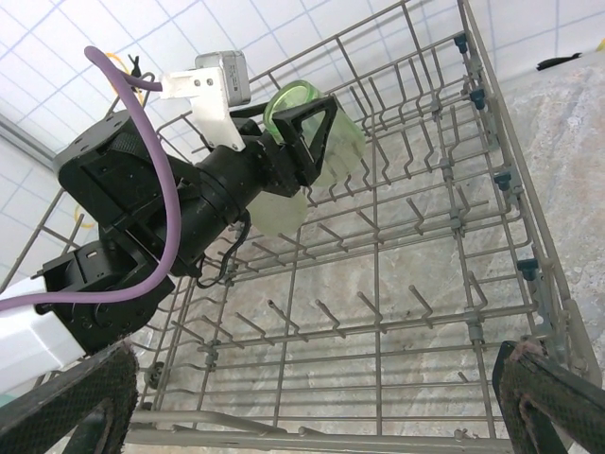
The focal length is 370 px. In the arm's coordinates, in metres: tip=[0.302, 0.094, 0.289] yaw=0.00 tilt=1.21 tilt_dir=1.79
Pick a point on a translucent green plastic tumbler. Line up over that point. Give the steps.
Translucent green plastic tumbler: at (342, 144)
Where the gripper would land: (441, 444)
Offset right in the image ≈ -0.041 m
Offset up in the image ≈ 0.270 m
Image right, in the arm's axes = (cos(yaw), sin(yaw)) = (cos(0.00), sin(0.00)) = (1.000, 0.000)
Image up, in the arm's axes = (-sin(yaw), cos(yaw)) = (0.000, 1.000)
Move = offset right × image right + offset up × image up = -0.041 × (1.000, 0.000) + 0.270 × (0.000, 1.000) = (-0.041, 0.270) m
Target = tip + move = (0.302, 0.094) + (-0.041, 0.270) = (0.261, 0.364) m
Distance to move = √((-0.041)² + 0.270²) = 0.273 m
Lined up before the move (within 0.02 m)? 0.273 ≥ 0.02, so no
